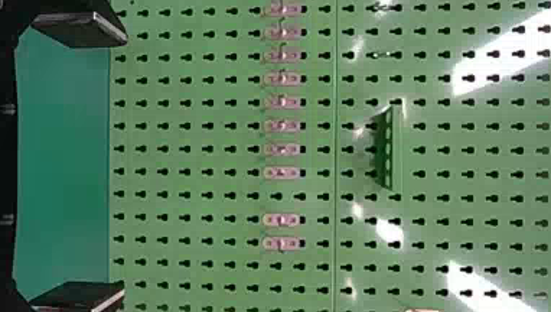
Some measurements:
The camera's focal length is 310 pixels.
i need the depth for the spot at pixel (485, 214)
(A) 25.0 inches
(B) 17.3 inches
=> (A)
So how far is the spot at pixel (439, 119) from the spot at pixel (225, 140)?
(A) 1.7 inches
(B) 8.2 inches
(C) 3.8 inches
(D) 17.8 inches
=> (D)
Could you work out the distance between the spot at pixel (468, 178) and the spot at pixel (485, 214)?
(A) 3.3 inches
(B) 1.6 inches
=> (A)
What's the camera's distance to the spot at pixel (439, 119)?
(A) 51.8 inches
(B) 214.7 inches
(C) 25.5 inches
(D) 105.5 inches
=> (C)
